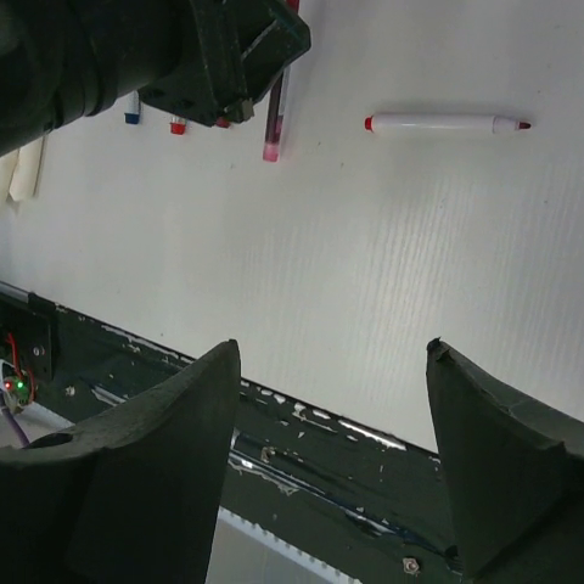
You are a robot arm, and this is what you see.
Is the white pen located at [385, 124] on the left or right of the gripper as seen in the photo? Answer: Looks like right.
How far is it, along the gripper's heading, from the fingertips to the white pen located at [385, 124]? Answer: That'd be 15.7 cm.
